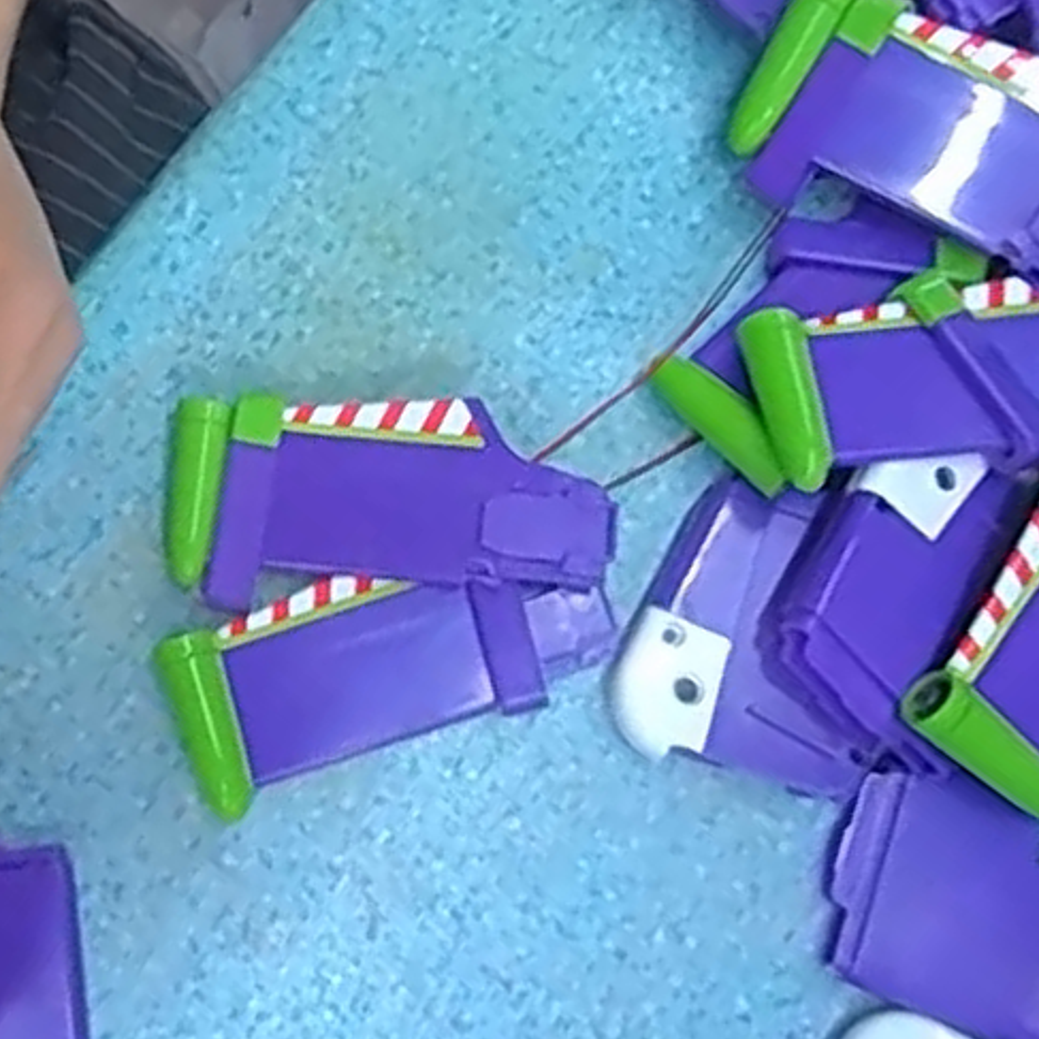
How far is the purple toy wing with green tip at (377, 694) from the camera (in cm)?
27.2
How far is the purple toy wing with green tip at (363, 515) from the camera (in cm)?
27.5
